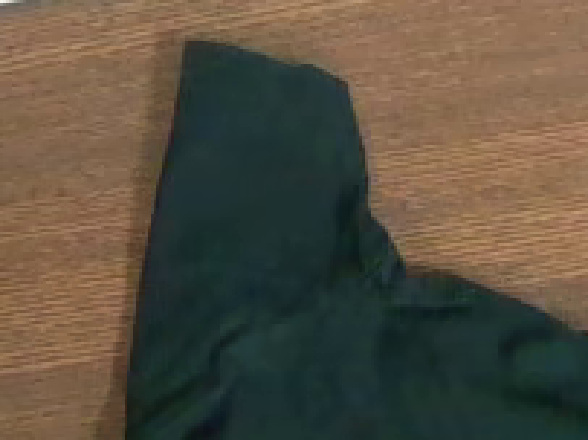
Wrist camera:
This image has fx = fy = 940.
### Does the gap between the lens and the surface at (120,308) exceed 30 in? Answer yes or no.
No.

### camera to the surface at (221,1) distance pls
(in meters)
Approximately 0.385 m.

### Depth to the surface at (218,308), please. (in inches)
Its depth is about 13.8 in.

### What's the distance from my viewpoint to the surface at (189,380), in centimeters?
Around 34.3 cm.

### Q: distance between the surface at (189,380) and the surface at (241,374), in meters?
Just about 0.019 m.

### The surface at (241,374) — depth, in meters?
0.346 m or so.

